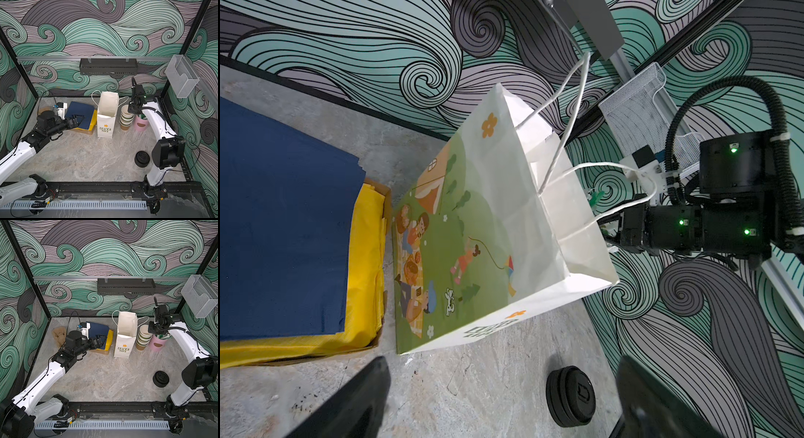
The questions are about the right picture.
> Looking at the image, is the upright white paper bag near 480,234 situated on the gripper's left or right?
left
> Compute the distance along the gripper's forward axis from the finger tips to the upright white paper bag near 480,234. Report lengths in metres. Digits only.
0.160
